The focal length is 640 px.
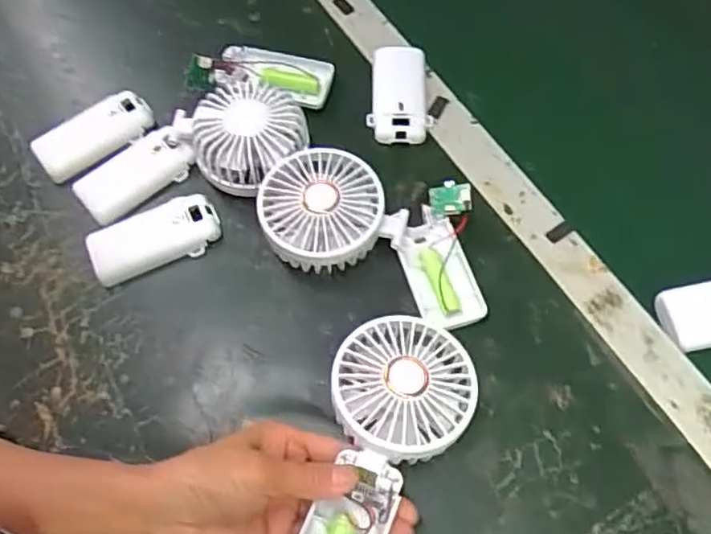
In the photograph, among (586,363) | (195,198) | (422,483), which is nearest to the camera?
(422,483)

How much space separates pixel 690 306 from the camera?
1.502 feet

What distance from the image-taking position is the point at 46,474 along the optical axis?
0.352 m

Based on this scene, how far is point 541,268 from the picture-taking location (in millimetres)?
475

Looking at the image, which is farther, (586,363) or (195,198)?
(195,198)

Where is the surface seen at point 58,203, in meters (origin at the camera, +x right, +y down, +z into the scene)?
(-0.235, -0.050, 0.509)

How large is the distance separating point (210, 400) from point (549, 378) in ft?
0.755

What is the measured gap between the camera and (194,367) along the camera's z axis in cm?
44.9

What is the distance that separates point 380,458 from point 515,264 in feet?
0.588

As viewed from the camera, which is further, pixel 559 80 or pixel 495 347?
pixel 559 80

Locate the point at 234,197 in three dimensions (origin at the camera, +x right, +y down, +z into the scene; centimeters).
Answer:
(-9.3, -5.4, 49.7)

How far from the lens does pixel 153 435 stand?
0.423 m

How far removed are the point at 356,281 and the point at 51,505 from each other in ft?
0.772

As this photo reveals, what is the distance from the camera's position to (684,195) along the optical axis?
87.1cm

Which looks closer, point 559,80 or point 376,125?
point 376,125

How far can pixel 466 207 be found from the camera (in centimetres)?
47.3

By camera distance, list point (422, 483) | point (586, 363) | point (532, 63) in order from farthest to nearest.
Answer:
point (532, 63), point (586, 363), point (422, 483)

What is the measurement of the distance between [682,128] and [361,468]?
0.705m

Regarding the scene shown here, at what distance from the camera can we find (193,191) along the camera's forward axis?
501mm

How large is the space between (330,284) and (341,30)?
0.254 metres

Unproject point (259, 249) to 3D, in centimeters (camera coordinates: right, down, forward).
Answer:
(-7.1, -1.3, 48.1)

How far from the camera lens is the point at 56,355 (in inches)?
17.72

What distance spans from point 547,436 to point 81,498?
281 millimetres
